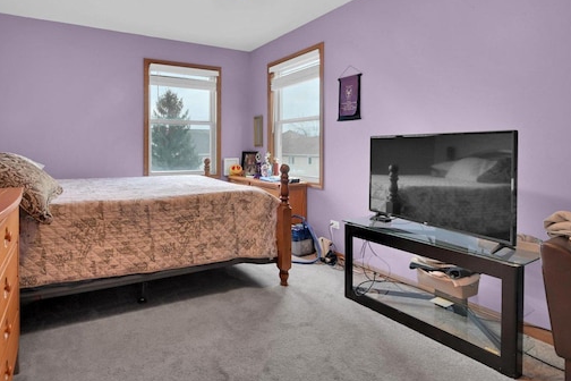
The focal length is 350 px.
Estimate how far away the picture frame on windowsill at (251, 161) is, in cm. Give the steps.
Edge pixels: (252, 150), (252, 176)
True size: about 36.1 cm
Size in the image = 176 - 150 = 26 px
Distance from the camera = focal length * true size / size in the image = 350 * 36.1 / 26 = 486.0 cm
